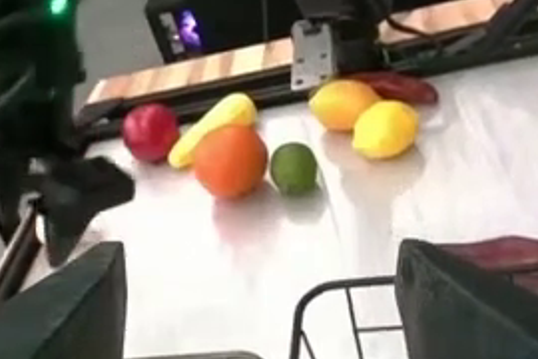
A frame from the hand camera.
### Edge to edge, how wide is the orange fruit near (228, 166) in inches? Answer in JSON.
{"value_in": 2.9}

### gripper aperture needed for the dark red apple near (148, 132) in inches? Answer in JSON.
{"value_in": 2.6}

### Tell me the distance between the yellow lemon near (343, 98) and the dark red apple near (148, 132). I need it in inches. Answer in JSON.
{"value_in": 8.8}

